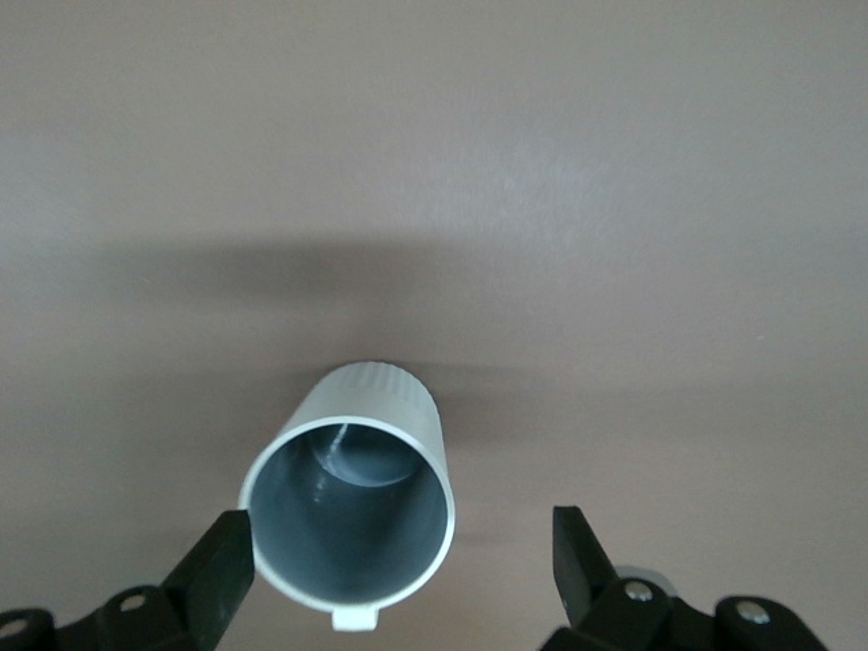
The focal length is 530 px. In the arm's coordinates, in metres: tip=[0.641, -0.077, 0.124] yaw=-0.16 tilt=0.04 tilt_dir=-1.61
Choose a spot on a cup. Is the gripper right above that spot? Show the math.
Cup: at (356, 503)
Going straight down, the gripper lands at: (414, 399)
Gap right in the picture ≈ -0.032 m
Gap up in the picture ≈ -0.053 m
Picture right, in the arm's axes = (cos(yaw), sin(yaw)) = (cos(-0.16), sin(-0.16)) = (0.987, -0.159)
Picture up, in the arm's axes = (-sin(yaw), cos(yaw)) = (0.159, 0.987)
Move = gap right × picture right + gap up × picture up = -0.032 × (0.987, -0.159) + (-0.053) × (0.159, 0.987) = (-0.040, -0.047) m
Target = tip + move = (0.641, -0.077) + (-0.040, -0.047) = (0.601, -0.124) m
Distance to move = √((-0.040)² + (-0.047)²) = 0.062 m
Lined up (within 0.02 m)? 0.062 ≥ 0.02, so no
